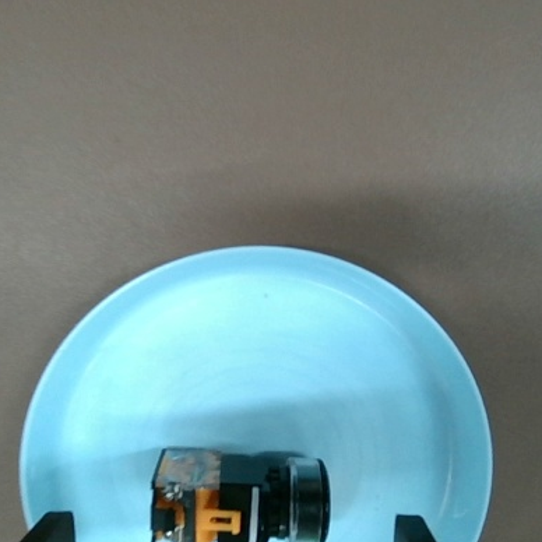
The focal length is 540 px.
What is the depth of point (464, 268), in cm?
22.0
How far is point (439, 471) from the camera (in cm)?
22.5
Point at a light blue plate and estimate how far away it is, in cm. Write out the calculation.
Position in the image: (238, 348)
Endpoints: (21, 458), (491, 458)
Span in pixels = 491 − 21 = 470 px
Physical span ≈ 18.3 cm
Depth = focal length × physical span / span in pixels = 540 × 18.3 / 470 = 21.0 cm
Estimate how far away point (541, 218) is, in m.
0.22
